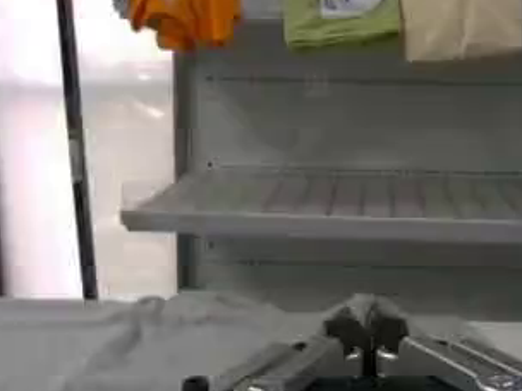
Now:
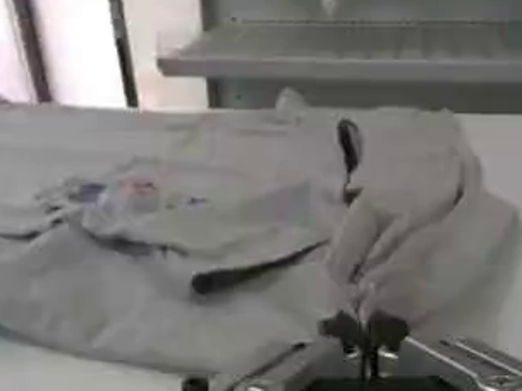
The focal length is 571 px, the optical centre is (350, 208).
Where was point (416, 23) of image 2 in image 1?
[406, 172]
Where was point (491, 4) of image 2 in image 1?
[484, 155]
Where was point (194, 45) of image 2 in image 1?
[164, 195]
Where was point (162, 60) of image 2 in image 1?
[126, 214]
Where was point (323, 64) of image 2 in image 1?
[310, 221]
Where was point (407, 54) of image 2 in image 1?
[403, 210]
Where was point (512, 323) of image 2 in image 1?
out of view
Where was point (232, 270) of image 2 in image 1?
out of view
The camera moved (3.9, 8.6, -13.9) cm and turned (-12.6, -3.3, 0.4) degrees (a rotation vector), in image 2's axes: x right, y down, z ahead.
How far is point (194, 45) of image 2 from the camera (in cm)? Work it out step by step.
In image 1: (164, 195)
Lens distortion: small
With the camera's turn undone = (164, 195) rotated by (12.6, 3.3, -0.4) degrees = (194, 69)
Disparity in y = 69 - 45 = 24 px
Pixels from centre = 69 - 208 = -139 px
Depth = (focal length · move down - pixels from centre · move ahead) / disparity = (571 · 8.6 - (-139) · (-13.9)) / 24 = (4910.6 - 1932.1) / 24 = 2978.5 / 24 = 124.1 cm
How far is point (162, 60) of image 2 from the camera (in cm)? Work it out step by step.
In image 1: (126, 214)
Lens distortion: small
With the camera's turn undone = (126, 214) rotated by (12.6, 3.3, -0.4) degrees = (158, 89)
Disparity in y = 89 - 60 = 29 px
Pixels from centre = 89 - 208 = -119 px
Depth = (focal length · move down - pixels from centre · move ahead) / disparity = (571 · 8.6 - (-119) · (-13.9)) / 29 = (4910.6 - 1654.1) / 29 = 3256.5 / 29 = 112.3 cm
